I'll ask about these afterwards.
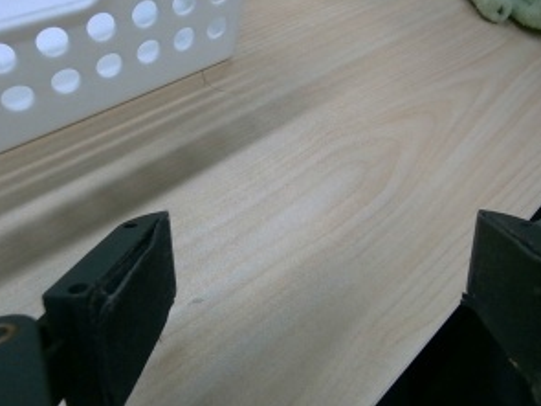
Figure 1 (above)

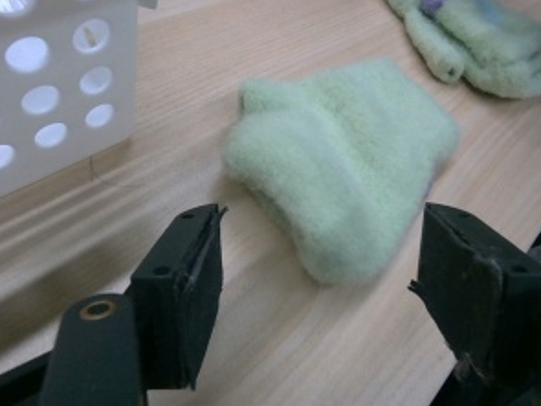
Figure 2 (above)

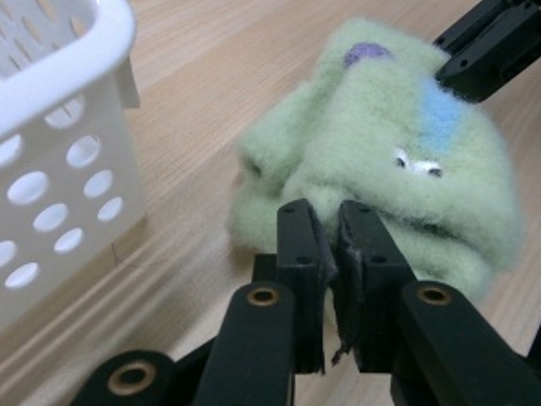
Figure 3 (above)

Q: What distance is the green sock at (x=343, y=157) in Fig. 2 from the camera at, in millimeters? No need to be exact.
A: Around 147 mm
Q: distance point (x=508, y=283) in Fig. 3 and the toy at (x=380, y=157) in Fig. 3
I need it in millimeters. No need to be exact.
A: Around 93 mm
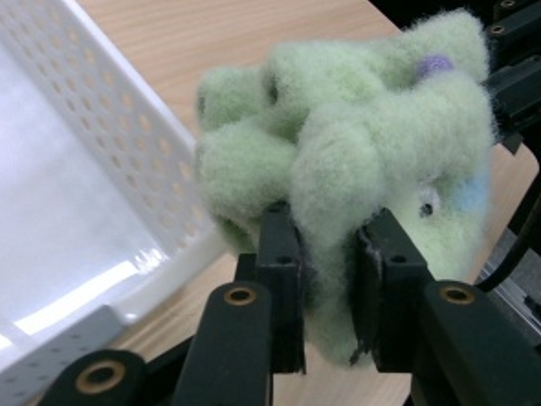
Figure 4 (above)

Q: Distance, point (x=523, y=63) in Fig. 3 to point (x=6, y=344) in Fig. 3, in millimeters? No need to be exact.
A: Around 199 mm
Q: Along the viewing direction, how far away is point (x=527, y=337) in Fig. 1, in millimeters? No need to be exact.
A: Around 73 mm
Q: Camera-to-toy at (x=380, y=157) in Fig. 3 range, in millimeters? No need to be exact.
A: Around 102 mm
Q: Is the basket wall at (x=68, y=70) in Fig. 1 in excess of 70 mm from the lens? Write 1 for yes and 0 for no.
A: 1
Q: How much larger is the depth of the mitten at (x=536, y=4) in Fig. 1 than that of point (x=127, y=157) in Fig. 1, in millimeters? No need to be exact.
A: Around 81 mm
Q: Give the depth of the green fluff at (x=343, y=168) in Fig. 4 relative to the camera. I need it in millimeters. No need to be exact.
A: Around 79 mm
